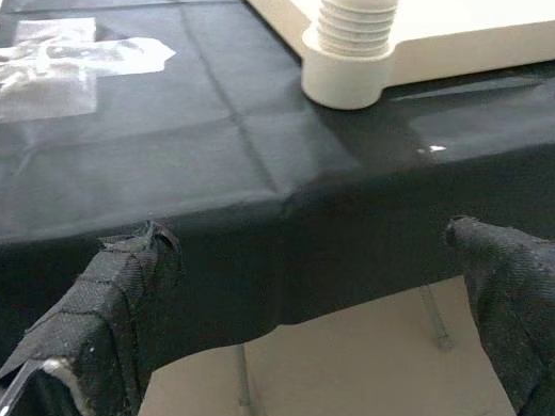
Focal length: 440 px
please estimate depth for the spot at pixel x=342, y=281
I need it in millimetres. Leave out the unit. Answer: 256
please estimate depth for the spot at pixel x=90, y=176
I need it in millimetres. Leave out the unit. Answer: 222
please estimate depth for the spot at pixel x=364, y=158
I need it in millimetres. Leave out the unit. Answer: 248
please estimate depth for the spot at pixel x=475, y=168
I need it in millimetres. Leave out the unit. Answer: 252
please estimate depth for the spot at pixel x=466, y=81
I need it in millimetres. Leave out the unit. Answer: 326
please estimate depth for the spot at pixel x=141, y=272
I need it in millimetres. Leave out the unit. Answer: 81
